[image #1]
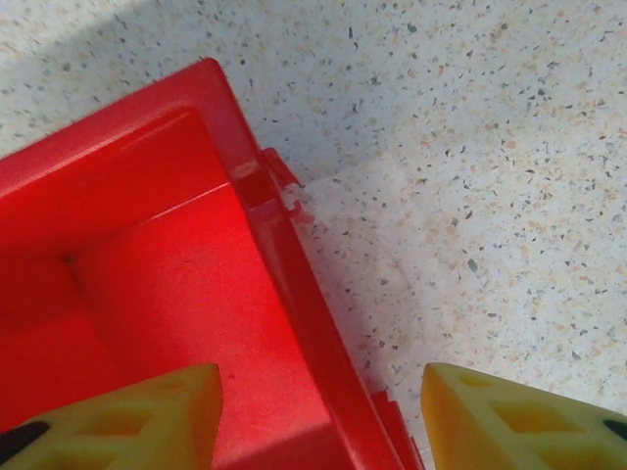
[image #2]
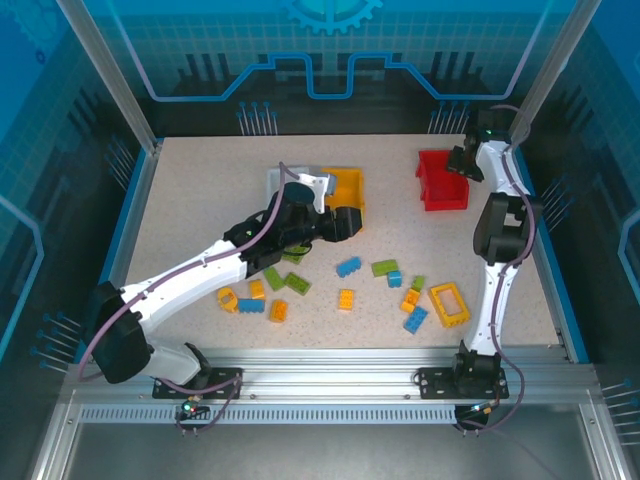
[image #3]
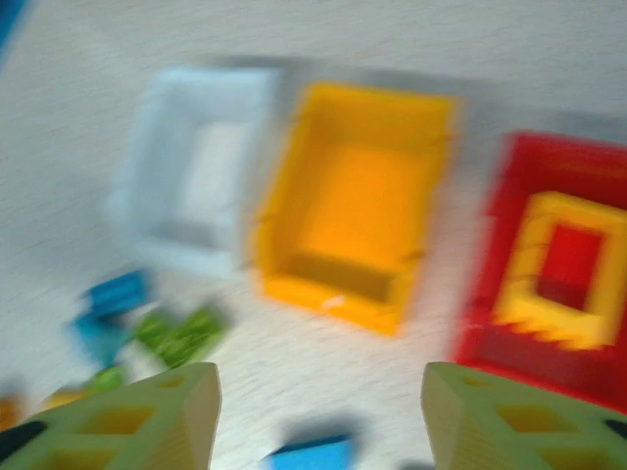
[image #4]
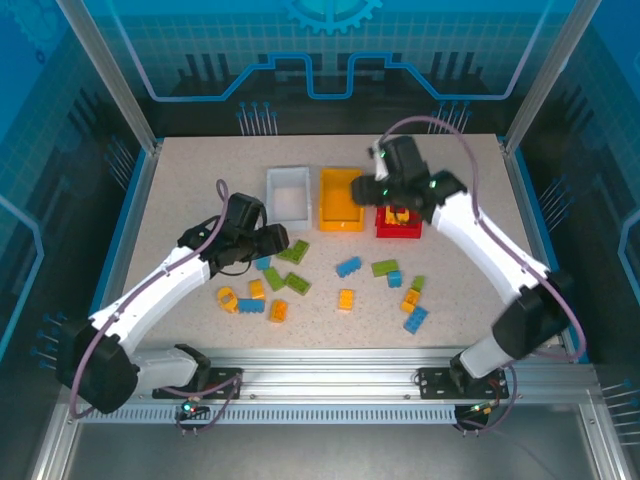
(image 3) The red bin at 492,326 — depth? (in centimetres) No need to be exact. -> 30 cm
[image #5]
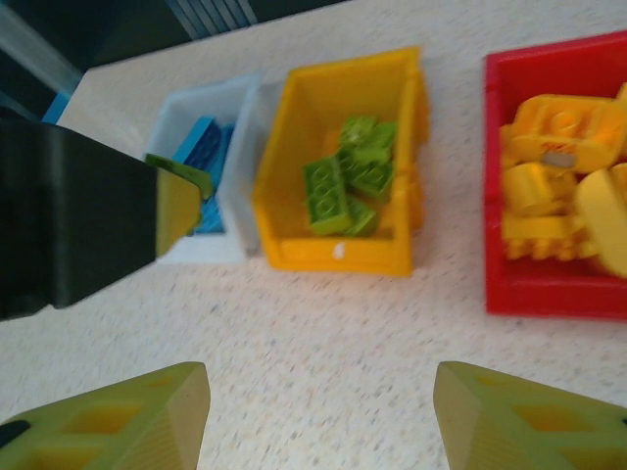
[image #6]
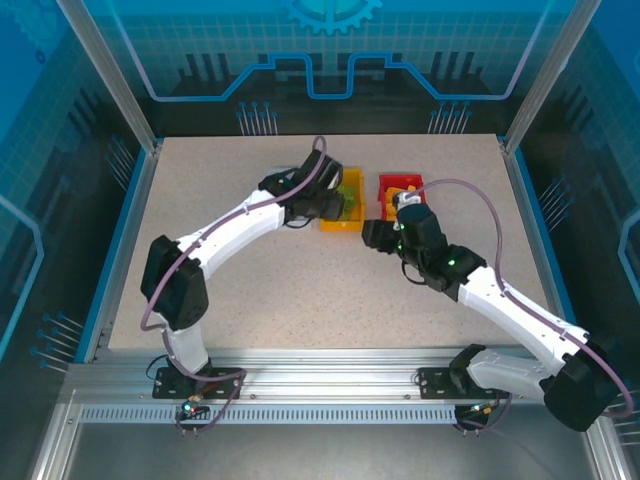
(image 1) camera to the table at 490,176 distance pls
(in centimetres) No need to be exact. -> 16 cm
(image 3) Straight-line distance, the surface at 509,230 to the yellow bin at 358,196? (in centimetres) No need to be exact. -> 13 cm
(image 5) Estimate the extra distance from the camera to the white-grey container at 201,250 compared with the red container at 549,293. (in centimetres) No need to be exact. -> 13 cm
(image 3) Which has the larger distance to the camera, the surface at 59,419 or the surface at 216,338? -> the surface at 216,338
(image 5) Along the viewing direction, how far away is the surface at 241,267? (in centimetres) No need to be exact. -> 37 cm
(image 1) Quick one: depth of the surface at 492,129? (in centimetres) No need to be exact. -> 16 cm
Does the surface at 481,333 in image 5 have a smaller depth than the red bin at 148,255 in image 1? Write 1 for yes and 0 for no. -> 0
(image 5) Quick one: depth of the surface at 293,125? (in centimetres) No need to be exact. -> 34 cm
